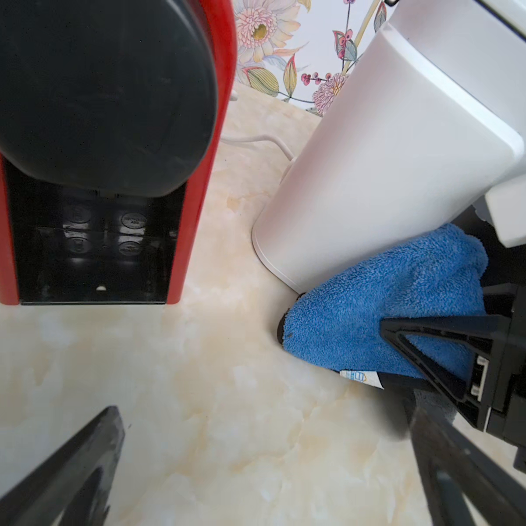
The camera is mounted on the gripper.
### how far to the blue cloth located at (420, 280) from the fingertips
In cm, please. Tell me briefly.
Distance from the fingertips to the blue cloth: 15 centimeters.

